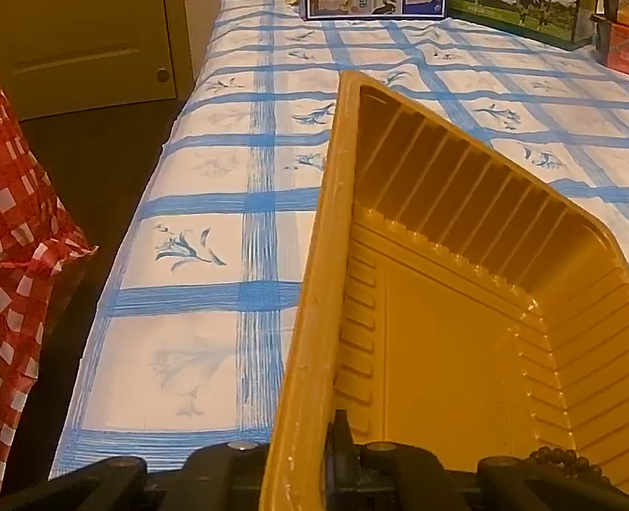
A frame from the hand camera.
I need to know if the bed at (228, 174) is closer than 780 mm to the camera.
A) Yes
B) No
A) Yes
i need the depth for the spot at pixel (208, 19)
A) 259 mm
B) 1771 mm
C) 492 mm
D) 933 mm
B) 1771 mm
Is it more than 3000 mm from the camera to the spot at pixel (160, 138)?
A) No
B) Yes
A) No
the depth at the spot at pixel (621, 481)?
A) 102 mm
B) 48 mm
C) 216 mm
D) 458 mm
C) 216 mm
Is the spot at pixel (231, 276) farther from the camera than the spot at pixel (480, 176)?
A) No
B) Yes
B) Yes
